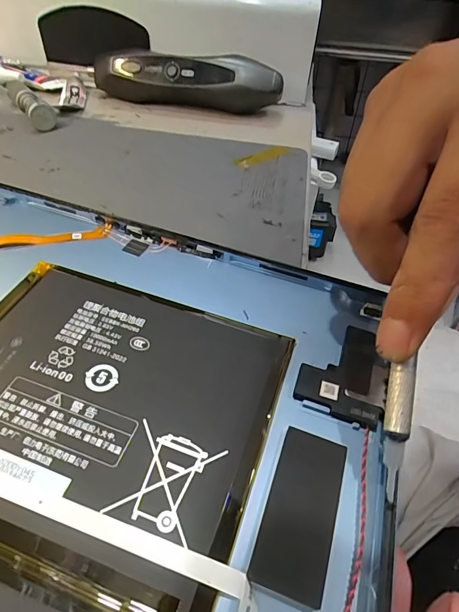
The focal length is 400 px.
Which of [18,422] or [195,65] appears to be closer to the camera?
[18,422]

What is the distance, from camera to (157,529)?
108mm

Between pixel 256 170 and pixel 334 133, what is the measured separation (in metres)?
1.935

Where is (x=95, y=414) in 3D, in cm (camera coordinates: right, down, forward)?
(-4.4, 3.5, 12.9)

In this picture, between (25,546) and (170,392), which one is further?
(170,392)

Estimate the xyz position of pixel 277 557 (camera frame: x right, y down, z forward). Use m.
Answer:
(0.013, 0.068, 0.107)

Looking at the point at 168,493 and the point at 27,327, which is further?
the point at 27,327

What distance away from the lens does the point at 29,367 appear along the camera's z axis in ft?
0.454

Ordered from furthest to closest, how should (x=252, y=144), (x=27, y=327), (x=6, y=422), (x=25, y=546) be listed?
1. (x=252, y=144)
2. (x=27, y=327)
3. (x=6, y=422)
4. (x=25, y=546)

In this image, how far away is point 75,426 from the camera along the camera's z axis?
126 millimetres

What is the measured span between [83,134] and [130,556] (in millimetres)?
258

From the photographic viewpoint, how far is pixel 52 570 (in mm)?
100

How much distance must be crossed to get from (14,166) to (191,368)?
0.613ft

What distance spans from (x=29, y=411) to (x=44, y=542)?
0.040 m

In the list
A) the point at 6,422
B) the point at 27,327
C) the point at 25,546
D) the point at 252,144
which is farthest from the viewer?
the point at 252,144

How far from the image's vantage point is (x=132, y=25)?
307 mm

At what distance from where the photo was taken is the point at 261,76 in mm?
293

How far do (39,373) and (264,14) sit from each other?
11.74 inches

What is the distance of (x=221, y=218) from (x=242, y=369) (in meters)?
0.099

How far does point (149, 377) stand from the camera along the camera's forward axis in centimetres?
13.9

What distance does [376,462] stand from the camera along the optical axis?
5.06 inches

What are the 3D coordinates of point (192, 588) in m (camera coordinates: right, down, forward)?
(-0.009, 0.071, 0.099)

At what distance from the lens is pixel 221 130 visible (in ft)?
0.941
